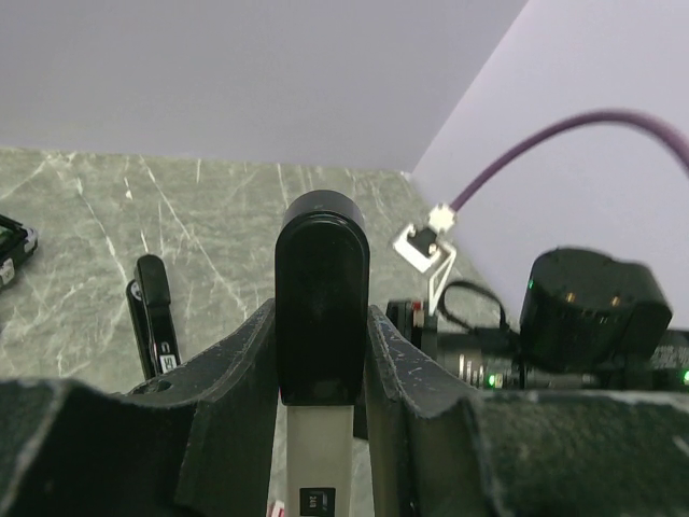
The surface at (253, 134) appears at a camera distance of 72 centimetres.
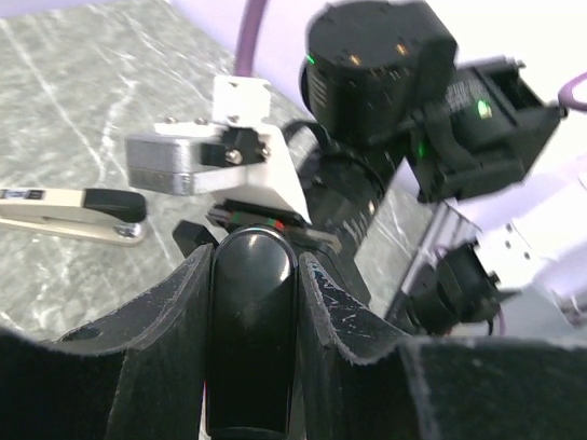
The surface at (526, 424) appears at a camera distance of 3 centimetres.
